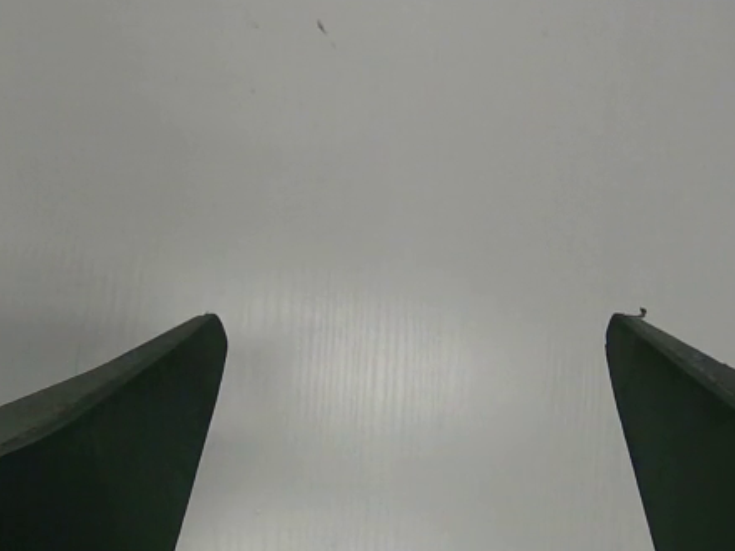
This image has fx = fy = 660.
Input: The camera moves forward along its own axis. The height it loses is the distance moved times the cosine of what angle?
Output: 18 degrees
